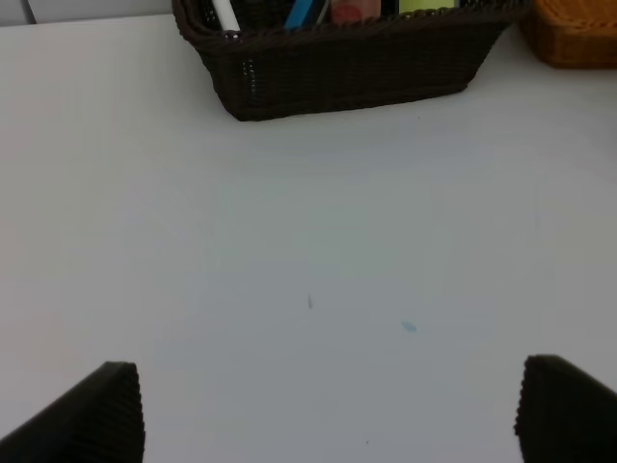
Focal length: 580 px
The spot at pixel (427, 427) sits 15.6 inches from the camera.
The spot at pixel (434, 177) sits 21.8 inches from the camera.
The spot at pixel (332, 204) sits 20.8 inches from the camera.
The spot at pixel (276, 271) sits 18.8 inches from the camera.
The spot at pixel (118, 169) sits 21.5 inches from the camera.
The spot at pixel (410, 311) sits 18.0 inches from the camera.
